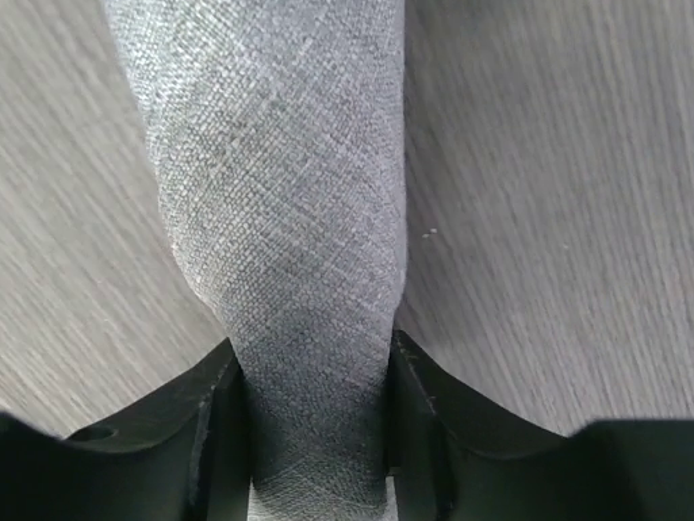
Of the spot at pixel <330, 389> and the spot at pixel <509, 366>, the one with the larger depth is the spot at pixel <509, 366>.
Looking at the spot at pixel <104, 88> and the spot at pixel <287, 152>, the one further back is the spot at pixel <104, 88>.
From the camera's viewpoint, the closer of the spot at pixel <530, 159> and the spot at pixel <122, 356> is the spot at pixel <530, 159>.
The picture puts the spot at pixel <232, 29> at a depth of 8.8 cm.
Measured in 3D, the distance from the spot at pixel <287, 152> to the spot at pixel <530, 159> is 6.4 cm.
